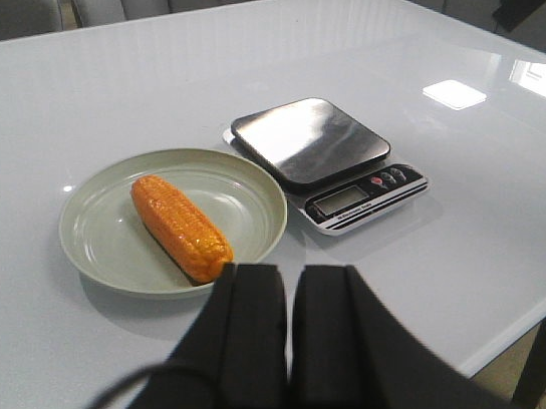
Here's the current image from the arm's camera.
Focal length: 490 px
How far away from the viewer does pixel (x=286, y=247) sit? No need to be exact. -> Looks like 45 centimeters.
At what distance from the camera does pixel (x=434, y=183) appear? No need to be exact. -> Its depth is about 54 centimeters.
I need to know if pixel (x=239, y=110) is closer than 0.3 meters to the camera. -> No
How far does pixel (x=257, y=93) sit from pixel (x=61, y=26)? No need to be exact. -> Best guess: 53 centimeters.
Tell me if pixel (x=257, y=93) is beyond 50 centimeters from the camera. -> Yes
